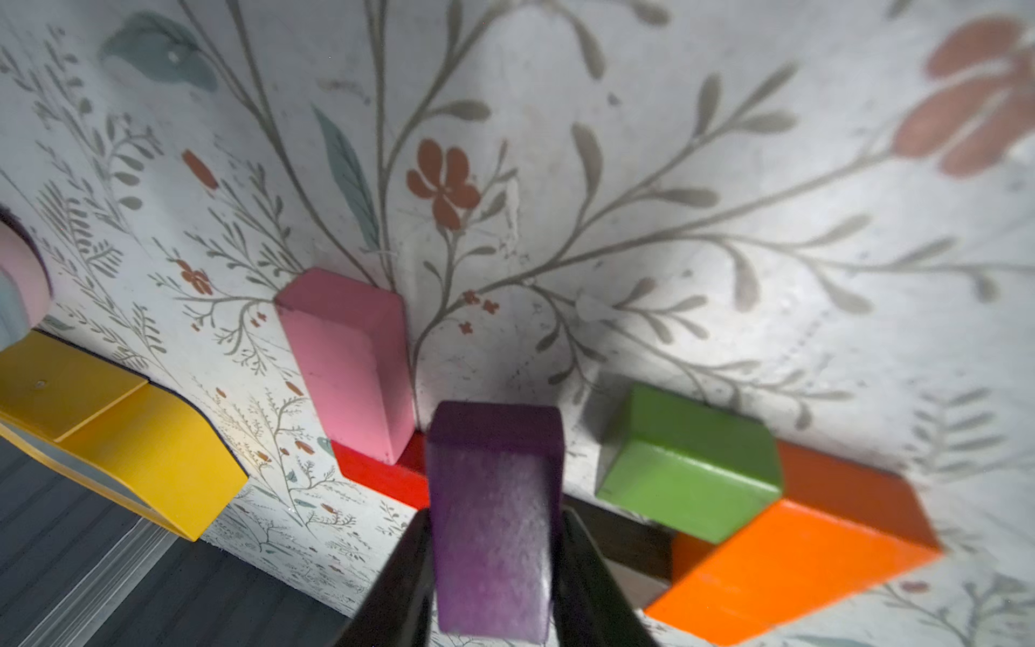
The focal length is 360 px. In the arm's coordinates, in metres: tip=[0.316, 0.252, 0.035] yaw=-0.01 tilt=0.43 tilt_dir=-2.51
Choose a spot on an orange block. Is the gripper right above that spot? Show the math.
Orange block: pixel (846, 531)
Going straight down, the gripper lands at: (504, 524)
Offset right in the picture ~ 0.068 m
Offset up in the picture ~ 0.023 m
Picture right, in the arm's axes = (cos(yaw), sin(yaw)) = (cos(-0.01), sin(-0.01)) = (1.000, -0.010)
Picture up, in the arm's axes = (-sin(yaw), cos(yaw)) = (0.010, 1.000)
Move = offset right * picture right + offset up * picture up = 0.068 * (1.000, -0.010) + 0.023 * (0.010, 1.000) = (0.068, 0.022) m
New position = tip + move = (0.316, 0.252) + (0.068, 0.022) = (0.384, 0.274) m
Length of the move = sqrt(0.068**2 + 0.022**2) = 0.071 m
Lined up (within 0.02 m)? 0.071 >= 0.02, so no
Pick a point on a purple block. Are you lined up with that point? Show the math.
Purple block: pixel (494, 450)
Going straight down, the gripper lands at: (504, 524)
Offset right in the picture ~ -0.003 m
Offset up in the picture ~ 0.032 m
Picture right, in the arm's axes = (cos(yaw), sin(yaw)) = (cos(-0.01), sin(-0.01)) = (1.000, -0.010)
Picture up, in the arm's axes = (-sin(yaw), cos(yaw)) = (0.010, 1.000)
Move = offset right * picture right + offset up * picture up = -0.003 * (1.000, -0.010) + 0.032 * (0.010, 1.000) = (-0.003, 0.032) m
New position = tip + move = (0.316, 0.252) + (-0.003, 0.032) = (0.313, 0.284) m
Length of the move = sqrt((-0.003)**2 + 0.032**2) = 0.032 m
Lined up (within 0.02 m)? 0.032 >= 0.02, so no
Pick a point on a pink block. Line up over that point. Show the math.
Pink block: pixel (343, 322)
Going straight down, the gripper lands at: (504, 524)
Offset right in the picture ~ -0.045 m
Offset up in the picture ~ 0.043 m
Picture right, in the arm's axes = (cos(yaw), sin(yaw)) = (cos(-0.01), sin(-0.01)) = (1.000, -0.010)
Picture up, in the arm's axes = (-sin(yaw), cos(yaw)) = (0.010, 1.000)
Move = offset right * picture right + offset up * picture up = -0.045 * (1.000, -0.010) + 0.043 * (0.010, 1.000) = (-0.045, 0.043) m
New position = tip + move = (0.316, 0.252) + (-0.045, 0.043) = (0.271, 0.295) m
Length of the move = sqrt((-0.045)**2 + 0.043**2) = 0.062 m
Lined up to begin with (within 0.02 m)? 0.062 >= 0.02, so no
